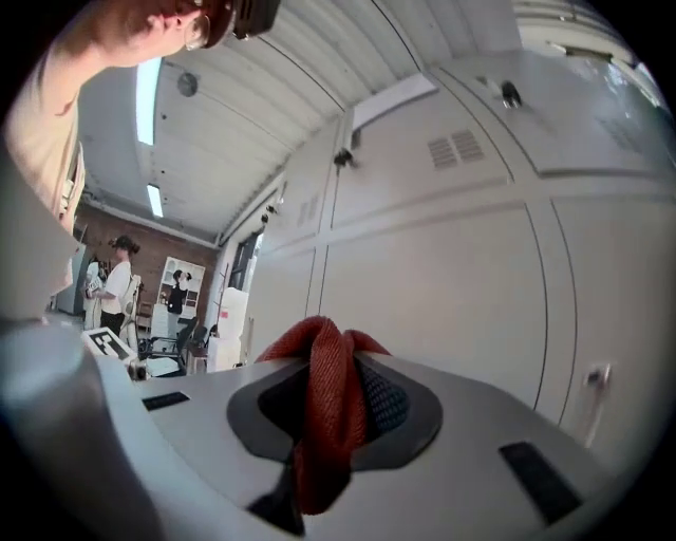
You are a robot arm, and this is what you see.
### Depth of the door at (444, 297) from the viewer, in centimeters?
13.6 centimeters

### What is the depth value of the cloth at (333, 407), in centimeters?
6.7 centimeters

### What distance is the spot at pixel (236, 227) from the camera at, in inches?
118.6 inches

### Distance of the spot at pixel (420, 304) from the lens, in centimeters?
14.9 centimeters

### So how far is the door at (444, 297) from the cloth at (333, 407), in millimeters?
132 millimeters

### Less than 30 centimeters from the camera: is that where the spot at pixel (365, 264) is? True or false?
True

